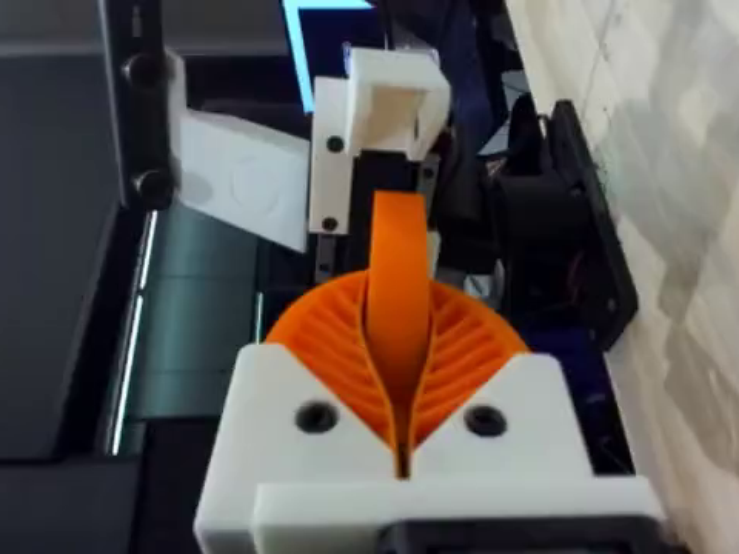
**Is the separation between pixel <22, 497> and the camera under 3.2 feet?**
no

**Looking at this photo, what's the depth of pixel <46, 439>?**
~7.6 feet

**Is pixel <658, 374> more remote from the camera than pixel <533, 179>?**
no

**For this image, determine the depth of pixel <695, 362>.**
~0.9 feet

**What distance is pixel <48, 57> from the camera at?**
~11.5 feet

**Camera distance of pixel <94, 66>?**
~11.5 feet

